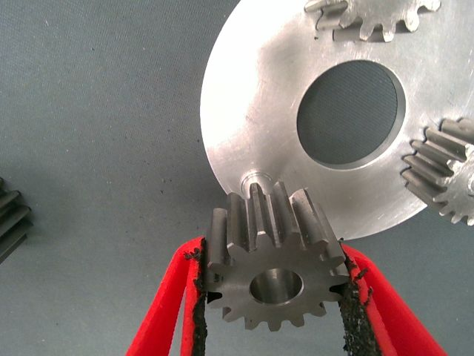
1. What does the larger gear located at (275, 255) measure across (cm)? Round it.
A grasp on the larger gear located at (275, 255) requires a jaw opening of about 4 centimetres.
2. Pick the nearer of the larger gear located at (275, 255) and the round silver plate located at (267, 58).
From the camera's viewpoint, the closer of the larger gear located at (275, 255) and the round silver plate located at (267, 58) is the larger gear.
